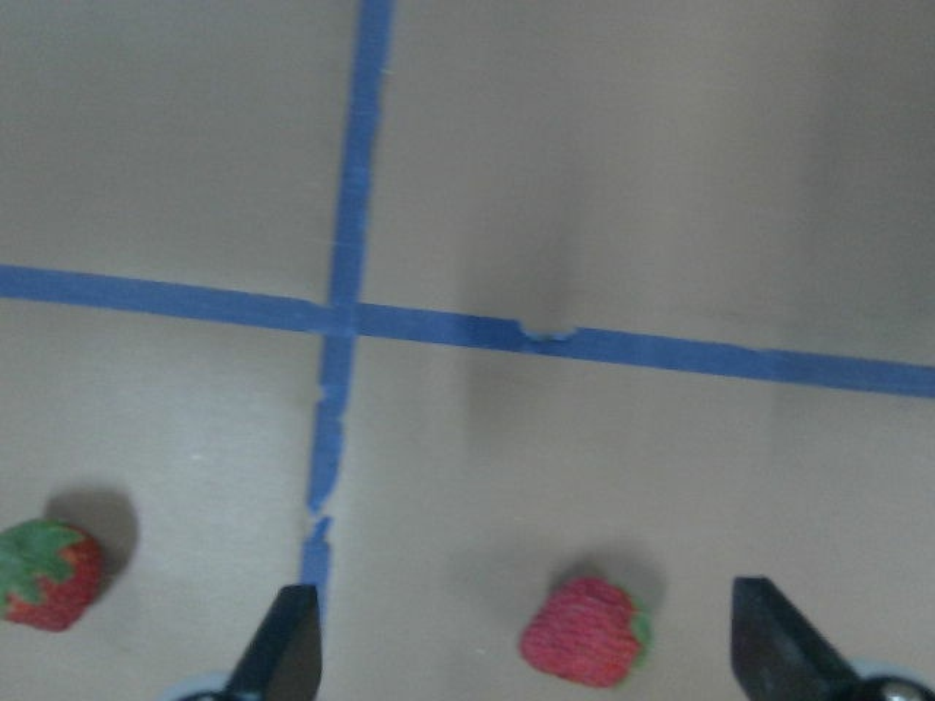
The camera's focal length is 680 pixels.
<question>Compute the distance along the gripper's forward axis from the finger tips to the strawberry located at <50, 558>.
[A] 30 mm [B] 64 mm</question>
<answer>[A]</answer>
<question>Which side would I find the strawberry located at <50, 558> on relative to my fingers, left or right?
[A] right [B] left</question>
<answer>[B]</answer>
